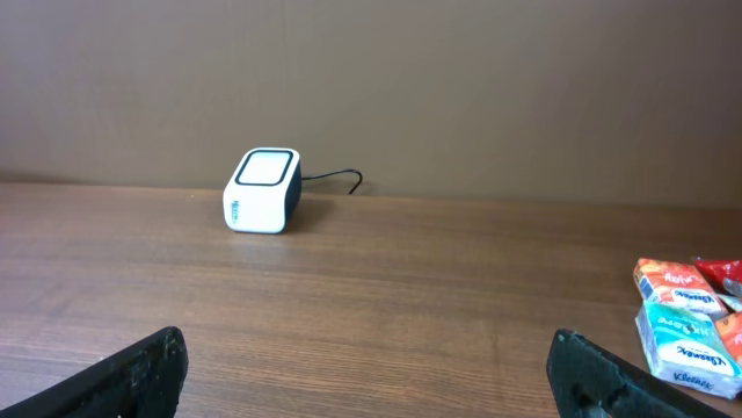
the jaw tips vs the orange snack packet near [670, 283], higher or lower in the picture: lower
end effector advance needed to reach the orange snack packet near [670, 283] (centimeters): 23.1
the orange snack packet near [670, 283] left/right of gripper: right
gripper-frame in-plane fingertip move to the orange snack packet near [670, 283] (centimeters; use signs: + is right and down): (29.5, 14.7)
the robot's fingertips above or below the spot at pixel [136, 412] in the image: above
